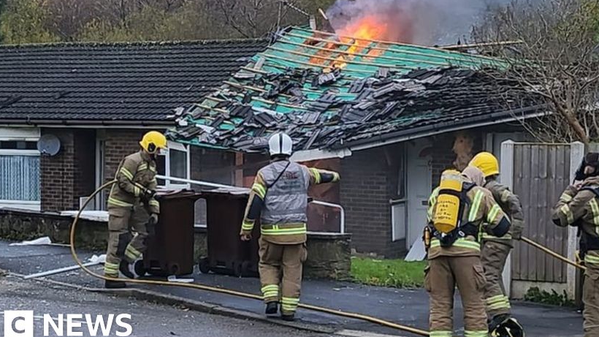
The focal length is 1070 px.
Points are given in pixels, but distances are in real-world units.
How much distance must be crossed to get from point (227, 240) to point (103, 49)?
13006 mm

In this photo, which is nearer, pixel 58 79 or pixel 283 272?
pixel 283 272

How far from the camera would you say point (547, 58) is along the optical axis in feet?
50.6

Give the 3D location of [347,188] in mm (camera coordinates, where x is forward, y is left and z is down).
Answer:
(18794, -836, 345)

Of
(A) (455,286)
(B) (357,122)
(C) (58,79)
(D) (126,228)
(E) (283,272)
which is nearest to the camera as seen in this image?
(A) (455,286)

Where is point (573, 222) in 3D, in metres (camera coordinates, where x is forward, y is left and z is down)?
(8.33, -2.12, 0.42)

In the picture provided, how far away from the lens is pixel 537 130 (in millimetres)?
17176

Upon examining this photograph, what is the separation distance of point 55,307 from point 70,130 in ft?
36.3

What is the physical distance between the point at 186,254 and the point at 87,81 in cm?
1129

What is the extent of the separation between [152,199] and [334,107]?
23.6 ft

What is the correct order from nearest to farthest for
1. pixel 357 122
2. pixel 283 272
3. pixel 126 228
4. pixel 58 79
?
pixel 283 272 < pixel 126 228 < pixel 357 122 < pixel 58 79

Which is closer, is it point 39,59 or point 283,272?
point 283,272

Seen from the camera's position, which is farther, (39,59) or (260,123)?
(39,59)

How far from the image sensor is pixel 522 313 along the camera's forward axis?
10.9 meters

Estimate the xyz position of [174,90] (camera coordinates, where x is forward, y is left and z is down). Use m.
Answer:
(21.34, 2.48, -1.56)

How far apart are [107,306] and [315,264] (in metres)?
3.02

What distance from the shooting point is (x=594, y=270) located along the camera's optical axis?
831 cm

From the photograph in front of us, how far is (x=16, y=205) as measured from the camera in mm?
22385

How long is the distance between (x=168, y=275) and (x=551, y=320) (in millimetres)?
4496

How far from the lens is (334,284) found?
12766mm

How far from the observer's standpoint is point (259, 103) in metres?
20.0

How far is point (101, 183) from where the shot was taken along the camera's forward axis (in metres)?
21.8

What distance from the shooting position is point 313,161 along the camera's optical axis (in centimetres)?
1757
